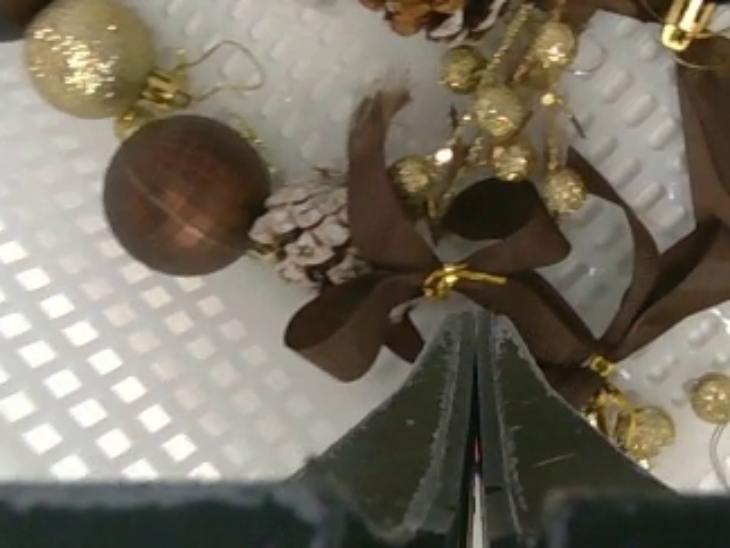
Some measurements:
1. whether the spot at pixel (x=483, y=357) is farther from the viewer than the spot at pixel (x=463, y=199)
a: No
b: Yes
a
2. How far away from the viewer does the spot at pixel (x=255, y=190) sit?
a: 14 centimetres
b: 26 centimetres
b
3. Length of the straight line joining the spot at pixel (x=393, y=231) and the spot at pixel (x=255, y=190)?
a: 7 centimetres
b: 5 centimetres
b
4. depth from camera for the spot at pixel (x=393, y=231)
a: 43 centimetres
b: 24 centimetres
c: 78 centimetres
b
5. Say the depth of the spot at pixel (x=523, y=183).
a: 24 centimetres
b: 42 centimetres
a
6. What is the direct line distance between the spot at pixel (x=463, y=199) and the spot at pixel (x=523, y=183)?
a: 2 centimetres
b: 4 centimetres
a
